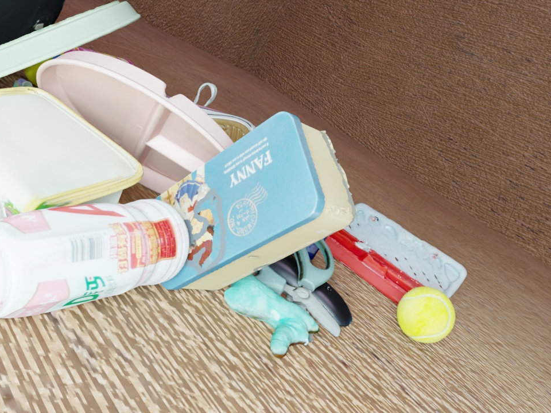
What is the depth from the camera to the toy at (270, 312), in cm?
46.4
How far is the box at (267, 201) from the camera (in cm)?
42.0
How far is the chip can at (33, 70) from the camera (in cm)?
84.7
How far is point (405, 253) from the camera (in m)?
0.74
